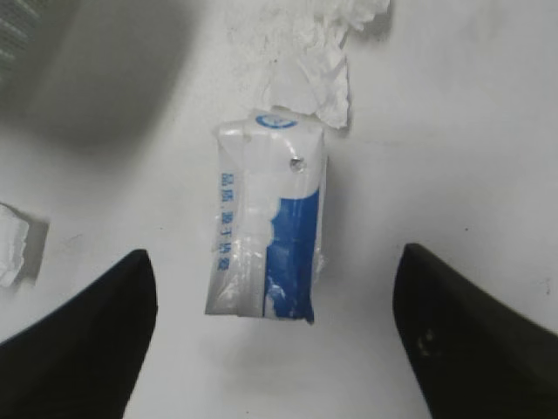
What's the depth to the spot at (210, 236)? Answer: 24.4 centimeters
what depth is the spot at (202, 175) at Answer: 24.2 centimeters
I'd like to know the distance between the spot at (414, 166) and the spot at (463, 74). Answer: 5.4 centimeters
The spot at (463, 74) is how far from the camera? Answer: 22.7 centimeters
What depth would a depth sensor at the camera report for the spot at (414, 166)? Answer: 23.1 centimeters
For this image, determine the depth of the spot at (209, 40). Answer: 23.8 centimeters
Measure how far the spot at (202, 175) and the spot at (200, 195) are from each other. Answer: 1.1 centimeters
How much distance separates the camera from the spot at (200, 195)? Answer: 24.3 centimeters
